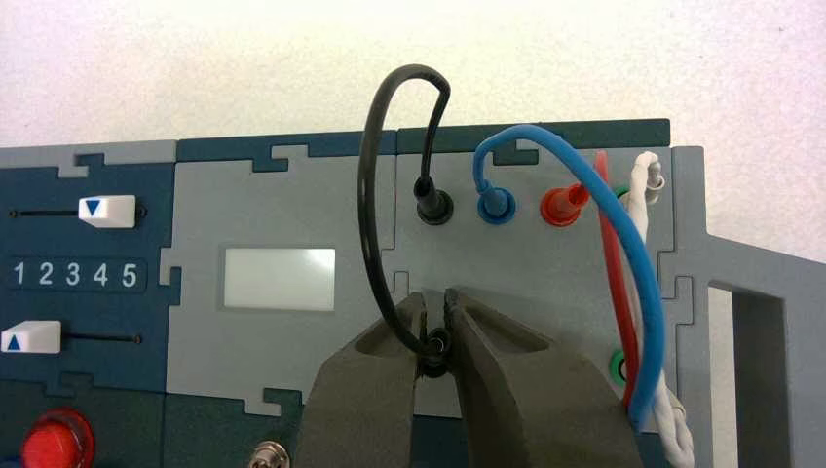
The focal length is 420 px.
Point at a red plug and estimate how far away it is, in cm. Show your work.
Pixel: (554, 212)
Endpoints: (561, 188), (569, 225)
Size in the image = √((569 − 561)² + (225 − 188)²) = 38 px
Actual size ≈ 1.4 cm
Distance = focal length × actual size ÷ size in the image = 420 × 1.4 ÷ 38 = 15.5 cm
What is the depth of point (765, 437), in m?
0.142
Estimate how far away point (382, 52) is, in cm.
26.0
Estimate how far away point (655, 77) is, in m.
0.232
